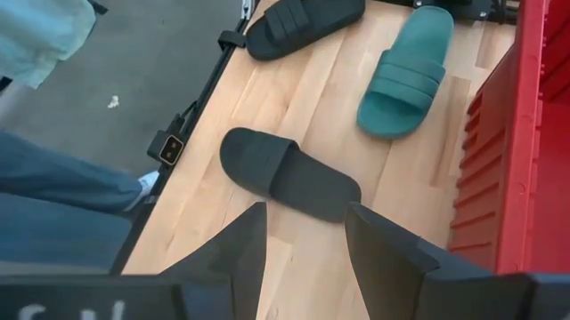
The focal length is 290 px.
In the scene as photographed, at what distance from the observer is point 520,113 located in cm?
25.5

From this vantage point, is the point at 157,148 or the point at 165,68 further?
the point at 165,68

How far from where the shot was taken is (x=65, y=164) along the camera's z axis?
1.02m

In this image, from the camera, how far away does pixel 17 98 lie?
1812 millimetres

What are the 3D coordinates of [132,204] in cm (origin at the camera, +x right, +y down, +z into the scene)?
(-73.6, 20.9, 140.0)

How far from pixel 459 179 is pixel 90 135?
1.84 meters

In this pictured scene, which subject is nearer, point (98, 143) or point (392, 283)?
point (392, 283)

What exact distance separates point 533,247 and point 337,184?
10.72 inches

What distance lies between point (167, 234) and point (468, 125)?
509mm

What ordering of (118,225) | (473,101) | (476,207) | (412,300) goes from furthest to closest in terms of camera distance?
1. (118,225)
2. (473,101)
3. (476,207)
4. (412,300)

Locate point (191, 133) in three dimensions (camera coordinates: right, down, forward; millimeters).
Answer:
(-169, -50, 527)

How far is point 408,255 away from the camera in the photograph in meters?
0.07

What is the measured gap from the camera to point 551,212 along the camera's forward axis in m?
0.39

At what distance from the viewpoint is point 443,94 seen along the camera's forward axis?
0.49 m

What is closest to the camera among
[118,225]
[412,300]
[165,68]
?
[412,300]

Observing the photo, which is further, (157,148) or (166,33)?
(166,33)

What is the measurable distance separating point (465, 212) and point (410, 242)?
0.37 meters

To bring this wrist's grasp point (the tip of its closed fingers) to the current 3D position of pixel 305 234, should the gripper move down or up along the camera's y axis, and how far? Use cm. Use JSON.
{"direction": "down", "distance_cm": 9.4}

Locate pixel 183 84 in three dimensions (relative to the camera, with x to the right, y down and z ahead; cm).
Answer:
(-57.2, -44.0, 165.7)

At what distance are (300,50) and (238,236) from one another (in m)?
0.54

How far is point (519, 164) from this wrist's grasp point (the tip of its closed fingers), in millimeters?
231

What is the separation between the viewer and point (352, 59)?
53.3 cm

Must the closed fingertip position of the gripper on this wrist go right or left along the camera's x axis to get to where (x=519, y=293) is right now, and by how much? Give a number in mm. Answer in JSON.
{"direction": "right", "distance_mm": 21}

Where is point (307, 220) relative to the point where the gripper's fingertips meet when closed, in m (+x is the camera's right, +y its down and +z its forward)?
(0.027, 0.075, 0.341)

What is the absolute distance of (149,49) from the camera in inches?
69.89

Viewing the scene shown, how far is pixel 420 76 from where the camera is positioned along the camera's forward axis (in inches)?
17.36

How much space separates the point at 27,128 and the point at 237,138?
1941 millimetres
